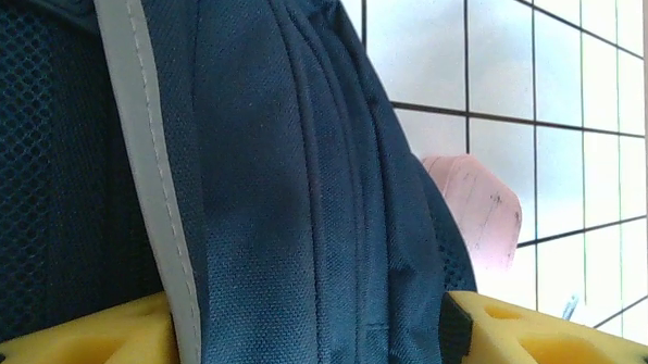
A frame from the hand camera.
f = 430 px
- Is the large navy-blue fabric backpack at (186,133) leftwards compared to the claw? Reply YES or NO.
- YES
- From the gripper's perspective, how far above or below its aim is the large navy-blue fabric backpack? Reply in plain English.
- Nudge it 0.039m up.
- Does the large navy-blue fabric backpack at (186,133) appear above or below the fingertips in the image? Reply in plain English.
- The large navy-blue fabric backpack at (186,133) appears above the fingertips in the image.
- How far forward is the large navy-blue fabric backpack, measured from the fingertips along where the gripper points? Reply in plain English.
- The large navy-blue fabric backpack is 0.007m ahead.
